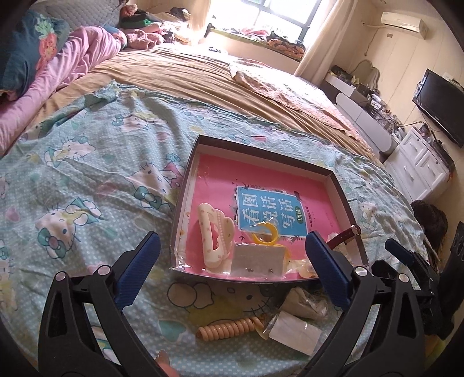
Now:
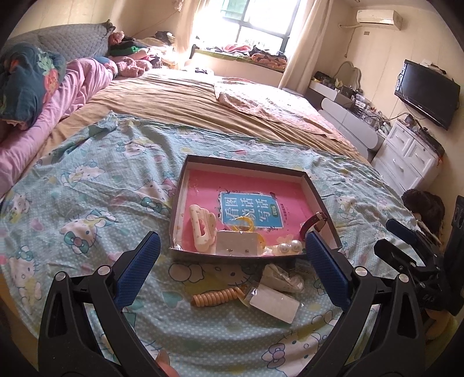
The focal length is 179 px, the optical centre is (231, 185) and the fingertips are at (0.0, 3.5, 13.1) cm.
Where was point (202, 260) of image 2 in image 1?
[213, 282]
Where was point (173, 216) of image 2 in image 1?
[176, 216]
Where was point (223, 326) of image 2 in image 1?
[234, 360]
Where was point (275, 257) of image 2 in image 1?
[303, 280]
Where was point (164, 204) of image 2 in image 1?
[165, 198]
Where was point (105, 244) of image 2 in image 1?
[85, 250]
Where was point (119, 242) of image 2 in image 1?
[103, 249]
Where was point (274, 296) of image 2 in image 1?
[297, 325]
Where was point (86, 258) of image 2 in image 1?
[63, 265]
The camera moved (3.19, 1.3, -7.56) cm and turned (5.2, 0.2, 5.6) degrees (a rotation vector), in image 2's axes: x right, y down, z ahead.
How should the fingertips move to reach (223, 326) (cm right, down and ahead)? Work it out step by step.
Same point in image 1: (234, 360)
Lens distortion: too large to triangulate
Depth ≈ 17.7 cm
Right of the camera ≈ -1.0 cm
Down from the camera ≈ 18.2 cm
From the fingertips = (right, down, depth) - fingertips = (-1.0, 18.2, 17.7) - (0.0, 3.5, 13.1) = (-1.0, 14.7, 4.6) cm
Between the fingers? no
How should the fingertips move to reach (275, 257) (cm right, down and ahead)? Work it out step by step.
Same point in image 1: (303, 280)
Lens distortion: too large to triangulate
Depth ≈ 24.0 cm
Right of the camera ≈ 6.4 cm
Down from the camera ≈ 10.5 cm
From the fingertips = (right, down, depth) - fingertips = (6.4, 10.5, 24.0) - (0.0, 3.5, 13.1) = (6.4, 7.0, 10.9) cm
Between the fingers? no
